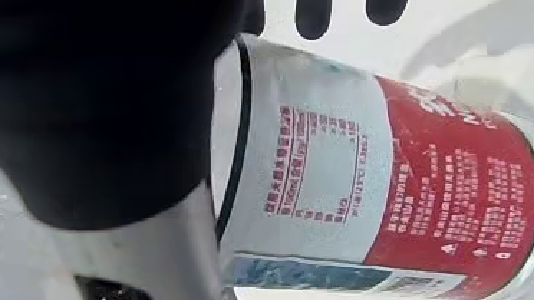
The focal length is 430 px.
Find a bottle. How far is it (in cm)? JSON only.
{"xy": [361, 183], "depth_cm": 9.8}
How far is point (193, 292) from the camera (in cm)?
7.1
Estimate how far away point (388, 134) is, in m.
0.10
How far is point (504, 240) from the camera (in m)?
0.12
